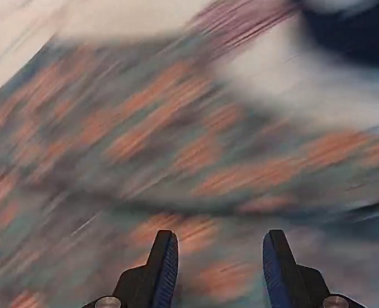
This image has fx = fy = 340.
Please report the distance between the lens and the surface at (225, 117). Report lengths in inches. Around 8.3 inches
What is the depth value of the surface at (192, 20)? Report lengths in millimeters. Around 305 millimeters
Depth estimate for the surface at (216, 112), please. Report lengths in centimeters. Around 21.6 centimeters
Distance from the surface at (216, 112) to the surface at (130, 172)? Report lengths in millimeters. Around 66 millimeters
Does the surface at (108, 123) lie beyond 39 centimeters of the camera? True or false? False
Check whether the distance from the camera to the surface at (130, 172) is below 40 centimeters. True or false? True
